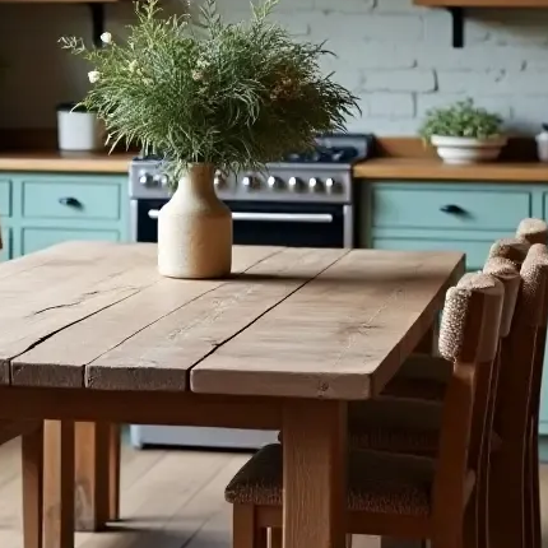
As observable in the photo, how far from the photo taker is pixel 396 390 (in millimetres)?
4516

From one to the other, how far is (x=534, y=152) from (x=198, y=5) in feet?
4.43

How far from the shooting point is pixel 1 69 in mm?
6765

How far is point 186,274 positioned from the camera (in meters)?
4.25

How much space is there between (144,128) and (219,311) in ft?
1.68

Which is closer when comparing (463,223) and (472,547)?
(472,547)

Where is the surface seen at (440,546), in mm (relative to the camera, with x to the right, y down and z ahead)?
(317, 518, 3452)

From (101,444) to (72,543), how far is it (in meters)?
0.34

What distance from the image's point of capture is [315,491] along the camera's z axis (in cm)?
317

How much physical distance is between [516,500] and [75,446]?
4.70 ft

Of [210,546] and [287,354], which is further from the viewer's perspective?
[210,546]

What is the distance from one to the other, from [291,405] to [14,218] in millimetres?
3166

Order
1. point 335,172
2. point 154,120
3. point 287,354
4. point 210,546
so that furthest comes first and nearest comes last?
1. point 335,172
2. point 210,546
3. point 154,120
4. point 287,354

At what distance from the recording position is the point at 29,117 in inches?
267

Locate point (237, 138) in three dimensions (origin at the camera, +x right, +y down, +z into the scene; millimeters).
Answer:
(-82, -306, 4011)

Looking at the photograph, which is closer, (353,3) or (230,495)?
(230,495)

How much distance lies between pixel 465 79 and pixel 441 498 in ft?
10.6

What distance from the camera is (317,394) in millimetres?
3045

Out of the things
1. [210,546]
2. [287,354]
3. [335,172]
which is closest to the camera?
[287,354]

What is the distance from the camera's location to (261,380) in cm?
306

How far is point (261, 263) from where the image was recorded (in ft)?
15.0

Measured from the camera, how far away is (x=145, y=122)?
399 cm

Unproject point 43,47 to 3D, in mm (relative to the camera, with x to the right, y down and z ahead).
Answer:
(-881, -865, 6760)
